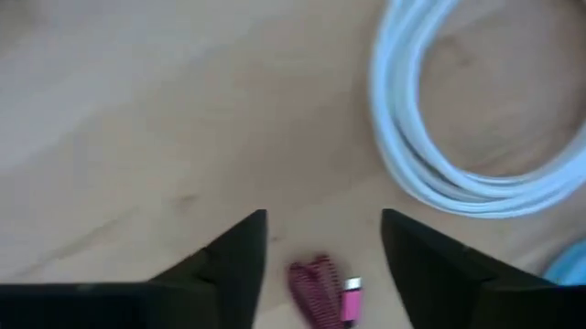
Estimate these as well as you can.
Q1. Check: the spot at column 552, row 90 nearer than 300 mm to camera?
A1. Yes.

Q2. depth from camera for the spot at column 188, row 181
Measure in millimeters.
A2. 155

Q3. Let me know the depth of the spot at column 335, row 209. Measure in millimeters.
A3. 164

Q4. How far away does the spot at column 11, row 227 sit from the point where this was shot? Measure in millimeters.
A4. 157

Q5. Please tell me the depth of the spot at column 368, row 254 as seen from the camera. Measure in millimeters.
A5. 172

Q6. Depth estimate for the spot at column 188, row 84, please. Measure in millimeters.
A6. 143

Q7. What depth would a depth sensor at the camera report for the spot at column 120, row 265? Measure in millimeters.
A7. 166

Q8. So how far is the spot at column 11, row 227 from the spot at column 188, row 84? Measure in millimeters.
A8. 124

